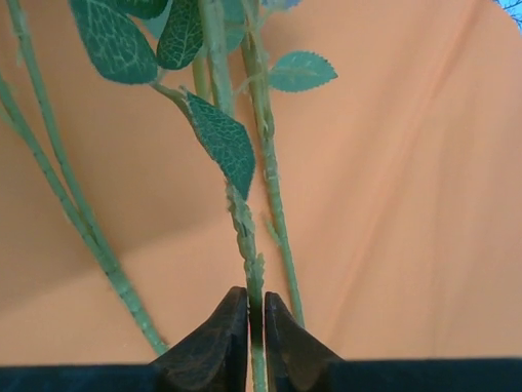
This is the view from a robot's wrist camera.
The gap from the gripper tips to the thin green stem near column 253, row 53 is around 11 centimetres.
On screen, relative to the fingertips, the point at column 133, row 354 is lower.
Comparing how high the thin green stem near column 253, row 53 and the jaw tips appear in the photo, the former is higher.
